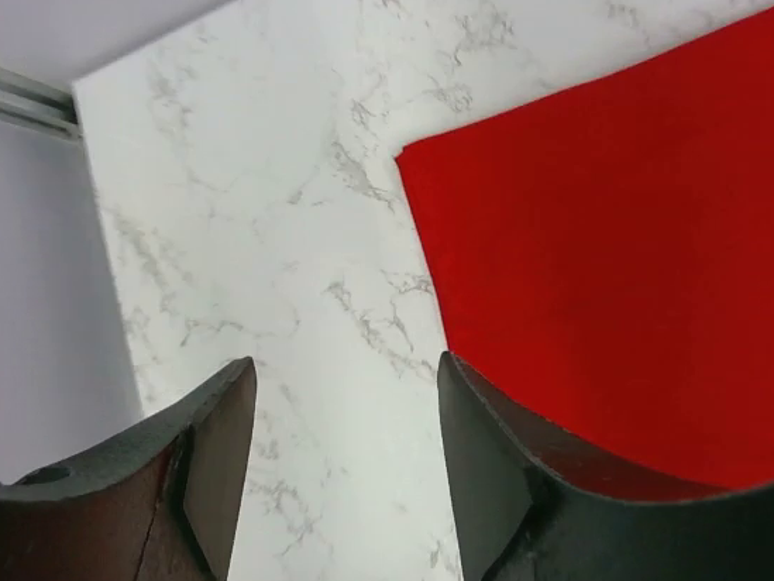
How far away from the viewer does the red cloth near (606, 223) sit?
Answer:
around 328 mm
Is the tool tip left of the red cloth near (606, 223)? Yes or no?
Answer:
yes
